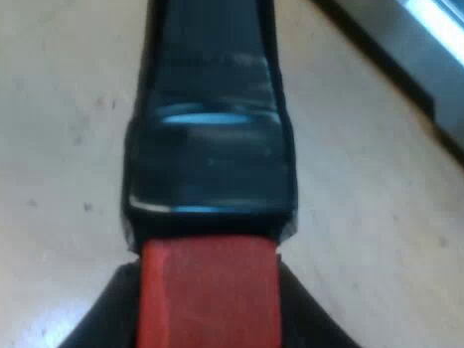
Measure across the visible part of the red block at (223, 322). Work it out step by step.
True size ≈ 2.0 cm
Opposite edges: (139, 322), (279, 322)
Apparent size = 279 - 139 = 140 px
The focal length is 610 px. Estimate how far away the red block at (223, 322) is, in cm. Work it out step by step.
Distance = focal length · true size / apparent size = 610 · 2.0 / 140 = 8.7 cm
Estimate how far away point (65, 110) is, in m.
0.304
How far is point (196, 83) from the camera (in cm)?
9.7
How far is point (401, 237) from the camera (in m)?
0.309
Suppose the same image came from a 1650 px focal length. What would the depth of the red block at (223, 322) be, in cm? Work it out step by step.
Distance = focal length · true size / apparent size = 1650 · 2.0 / 140 = 23.6 cm
